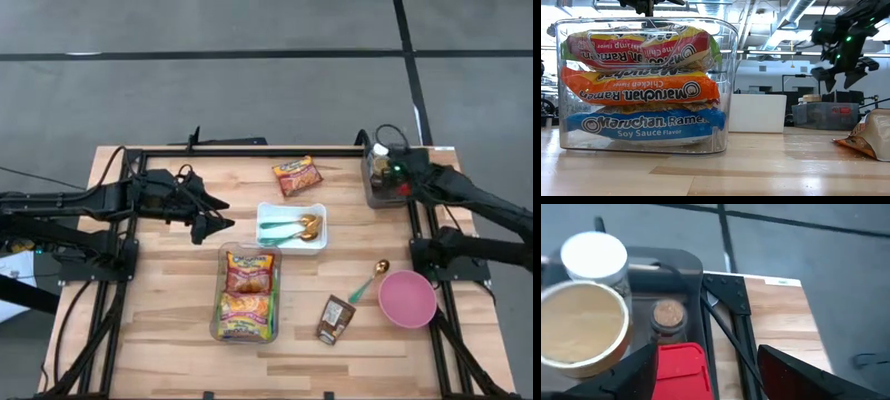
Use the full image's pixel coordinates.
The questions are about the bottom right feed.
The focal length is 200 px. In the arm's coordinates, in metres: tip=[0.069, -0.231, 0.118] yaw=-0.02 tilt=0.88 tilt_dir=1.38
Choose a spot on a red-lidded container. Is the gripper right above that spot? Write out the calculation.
Red-lidded container: pixel (680, 379)
Spot straight below the gripper: (690, 374)
Gap right in the image: about -0.007 m
Gap up in the image: about -0.004 m
Image right, in the arm's axes = (cos(yaw), sin(yaw)) = (cos(-0.02), sin(-0.02)) = (1.000, -0.020)
Image up, in the arm's axes = (-sin(yaw), cos(yaw)) = (0.020, 1.000)
Move = gap right * image right + gap up * image up = -0.007 * (1.000, -0.020) + (-0.004) * (0.020, 1.000) = (-0.007, -0.004) m
Target = tip + move = (0.069, -0.231) + (-0.007, -0.004) = (0.062, -0.235) m
Length of the move = sqrt((-0.007)^2 + (-0.004)^2) = 0.008 m
Lined up (within 0.02 m)? 0.008 < 0.02, so yes
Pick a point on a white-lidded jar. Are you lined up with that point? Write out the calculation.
White-lidded jar: pixel (595, 255)
Spot straight below the gripper: (690, 374)
Gap right in the image: about -0.079 m
Gap up in the image: about 0.077 m
Image right, in the arm's axes = (cos(yaw), sin(yaw)) = (cos(-0.02), sin(-0.02)) = (1.000, -0.020)
Image up, in the arm's axes = (-sin(yaw), cos(yaw)) = (0.020, 1.000)
Move = gap right * image right + gap up * image up = -0.079 * (1.000, -0.020) + 0.077 * (0.020, 1.000) = (-0.077, 0.079) m
Target = tip + move = (0.069, -0.231) + (-0.077, 0.079) = (-0.008, -0.152) m
Length of the move = sqrt((-0.077)^2 + 0.079^2) = 0.110 m
Lined up (within 0.02 m)? 0.110 >= 0.02, so no
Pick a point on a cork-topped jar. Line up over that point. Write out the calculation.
Cork-topped jar: pixel (669, 315)
Spot straight below the gripper: (690, 374)
Gap right in the image: about -0.016 m
Gap up in the image: about 0.063 m
Image right, in the arm's axes = (cos(yaw), sin(yaw)) = (cos(-0.02), sin(-0.02)) = (1.000, -0.020)
Image up, in the arm's axes = (-sin(yaw), cos(yaw)) = (0.020, 1.000)
Move = gap right * image right + gap up * image up = -0.016 * (1.000, -0.020) + 0.063 * (0.020, 1.000) = (-0.015, 0.063) m
Target = tip + move = (0.069, -0.231) + (-0.015, 0.063) = (0.054, -0.168) m
Length of the move = sqrt((-0.015)^2 + 0.063^2) = 0.065 m
Lined up before the move (within 0.02 m)? 0.065 >= 0.02, so no
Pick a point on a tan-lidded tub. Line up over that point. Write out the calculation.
Tan-lidded tub: pixel (575, 326)
Spot straight below the gripper: (690, 374)
Gap right in the image: about -0.077 m
Gap up in the image: about 0.018 m
Image right, in the arm's axes = (cos(yaw), sin(yaw)) = (cos(-0.02), sin(-0.02)) = (1.000, -0.020)
Image up, in the arm's axes = (-sin(yaw), cos(yaw)) = (0.020, 1.000)
Move = gap right * image right + gap up * image up = -0.077 * (1.000, -0.020) + 0.018 * (0.020, 1.000) = (-0.077, 0.020) m
Target = tip + move = (0.069, -0.231) + (-0.077, 0.020) = (-0.008, -0.211) m
Length of the move = sqrt((-0.077)^2 + 0.020^2) = 0.080 m
Lined up before the move (within 0.02 m)? 0.080 >= 0.02, so no
